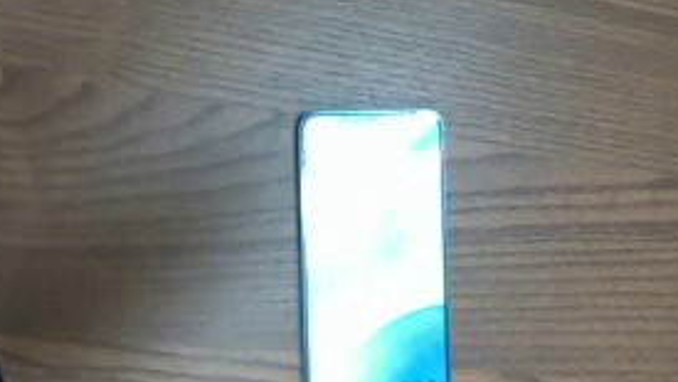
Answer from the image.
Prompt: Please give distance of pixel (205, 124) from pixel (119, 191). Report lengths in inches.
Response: 2.0

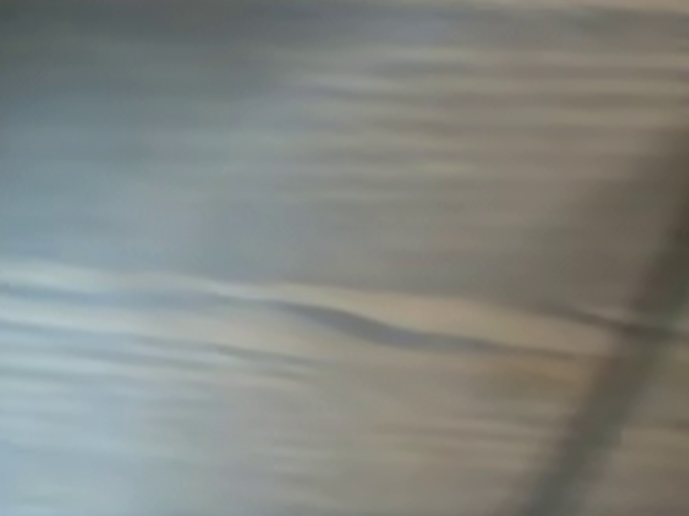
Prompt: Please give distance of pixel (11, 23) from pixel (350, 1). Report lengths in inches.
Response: 2.6

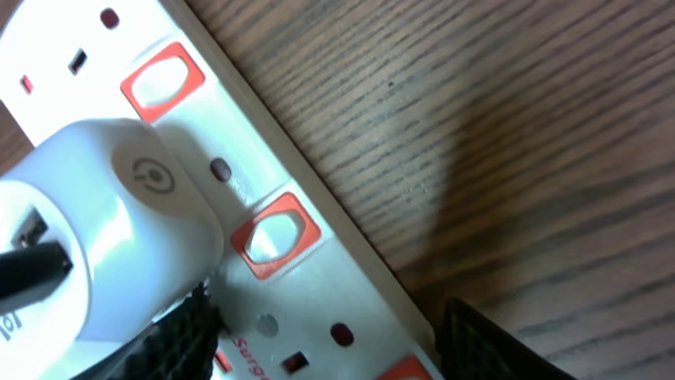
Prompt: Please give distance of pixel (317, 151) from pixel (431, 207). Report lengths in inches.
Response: 1.5

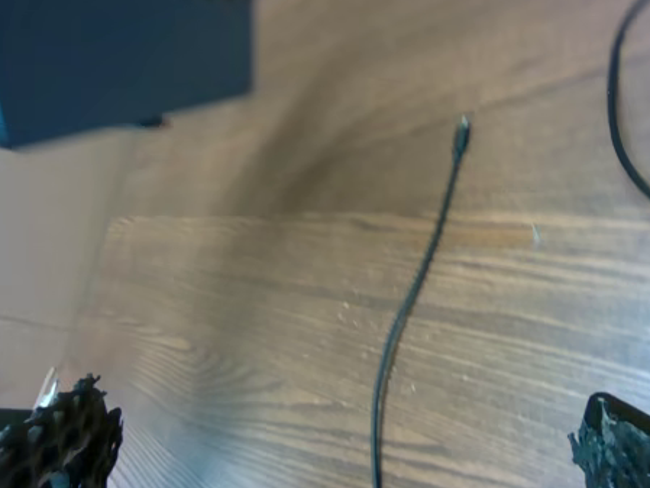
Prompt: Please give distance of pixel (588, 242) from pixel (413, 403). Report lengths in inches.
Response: 6.3

